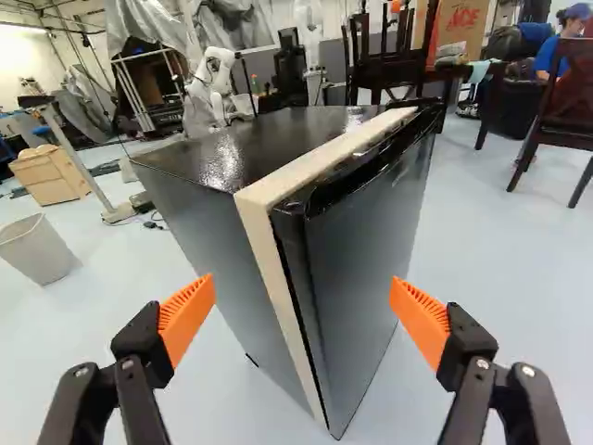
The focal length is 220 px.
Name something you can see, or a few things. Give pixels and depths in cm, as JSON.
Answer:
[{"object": "cardboard box", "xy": [471, 26], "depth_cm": 189.2}, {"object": "cream strip", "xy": [278, 279], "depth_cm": 27.0}]

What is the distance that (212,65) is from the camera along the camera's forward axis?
6.702ft

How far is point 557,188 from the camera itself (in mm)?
1551

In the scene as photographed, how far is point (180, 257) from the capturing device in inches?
57.15

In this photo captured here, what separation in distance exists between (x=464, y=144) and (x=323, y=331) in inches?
117.25

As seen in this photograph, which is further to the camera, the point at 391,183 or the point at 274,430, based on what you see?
the point at 274,430

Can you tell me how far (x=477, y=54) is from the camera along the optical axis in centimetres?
200.2

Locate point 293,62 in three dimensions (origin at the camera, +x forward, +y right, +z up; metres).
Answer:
(2.152, -0.128, 1.673)

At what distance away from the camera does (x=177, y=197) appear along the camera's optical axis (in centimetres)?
33.6

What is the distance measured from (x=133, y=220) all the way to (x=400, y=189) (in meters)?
2.337

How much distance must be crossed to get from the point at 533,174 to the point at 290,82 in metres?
2.352

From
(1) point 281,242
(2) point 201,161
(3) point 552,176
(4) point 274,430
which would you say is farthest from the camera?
(3) point 552,176

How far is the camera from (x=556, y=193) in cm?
151.0

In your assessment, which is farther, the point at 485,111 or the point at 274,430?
the point at 485,111

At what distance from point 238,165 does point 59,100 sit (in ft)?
24.686

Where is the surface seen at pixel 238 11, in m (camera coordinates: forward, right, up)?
(2.916, -0.919, 2.999)

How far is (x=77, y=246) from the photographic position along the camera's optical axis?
68.22 inches

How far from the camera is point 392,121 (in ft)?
1.246
